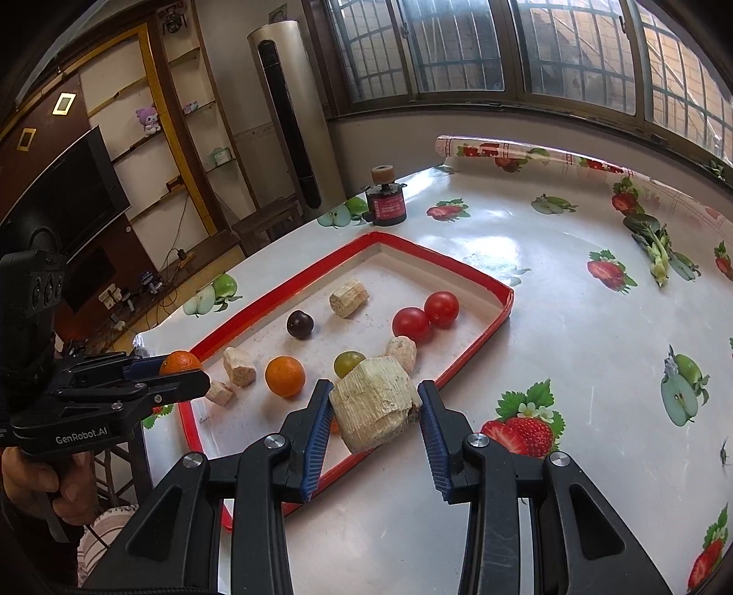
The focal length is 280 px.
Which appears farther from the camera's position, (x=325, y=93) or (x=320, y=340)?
(x=325, y=93)

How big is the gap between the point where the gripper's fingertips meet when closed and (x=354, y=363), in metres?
0.09

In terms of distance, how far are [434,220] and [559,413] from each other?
12.91 inches

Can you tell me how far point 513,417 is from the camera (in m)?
0.18

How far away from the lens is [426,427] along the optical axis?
9.6 centimetres

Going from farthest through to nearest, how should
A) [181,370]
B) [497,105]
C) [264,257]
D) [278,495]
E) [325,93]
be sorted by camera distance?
[325,93] > [497,105] > [264,257] > [181,370] > [278,495]

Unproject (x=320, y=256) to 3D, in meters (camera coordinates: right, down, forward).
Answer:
(-0.076, -0.085, 0.395)

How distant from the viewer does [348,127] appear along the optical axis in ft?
5.55

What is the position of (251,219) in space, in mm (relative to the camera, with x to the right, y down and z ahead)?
(-732, -572, 1503)

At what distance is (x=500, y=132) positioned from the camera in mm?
1031

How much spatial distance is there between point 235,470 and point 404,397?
6.4 centimetres

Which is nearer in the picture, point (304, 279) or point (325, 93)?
point (304, 279)

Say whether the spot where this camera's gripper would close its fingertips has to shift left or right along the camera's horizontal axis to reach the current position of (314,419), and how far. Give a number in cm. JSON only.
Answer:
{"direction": "left", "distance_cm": 2.2}

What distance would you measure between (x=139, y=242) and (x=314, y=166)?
1.37 metres

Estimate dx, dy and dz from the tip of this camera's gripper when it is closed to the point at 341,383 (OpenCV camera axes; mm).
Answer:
(-14, -9, -20)

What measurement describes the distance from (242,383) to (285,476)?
0.20 m

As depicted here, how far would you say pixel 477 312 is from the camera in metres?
0.26

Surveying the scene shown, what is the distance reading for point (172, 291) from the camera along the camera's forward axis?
1.40 metres

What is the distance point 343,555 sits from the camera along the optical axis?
133 mm

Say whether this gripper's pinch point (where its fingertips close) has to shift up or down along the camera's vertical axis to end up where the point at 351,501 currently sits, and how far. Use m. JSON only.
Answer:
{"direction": "down", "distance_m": 0.090}

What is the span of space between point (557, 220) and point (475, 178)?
219 millimetres

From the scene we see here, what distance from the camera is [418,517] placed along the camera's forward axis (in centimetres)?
14.5

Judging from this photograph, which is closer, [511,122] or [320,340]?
[320,340]

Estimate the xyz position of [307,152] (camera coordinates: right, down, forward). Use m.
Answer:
(-0.452, -1.106, 1.645)

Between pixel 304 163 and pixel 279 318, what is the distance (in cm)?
177.0

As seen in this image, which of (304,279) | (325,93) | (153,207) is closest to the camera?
(304,279)

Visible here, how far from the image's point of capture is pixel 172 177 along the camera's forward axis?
1407 mm
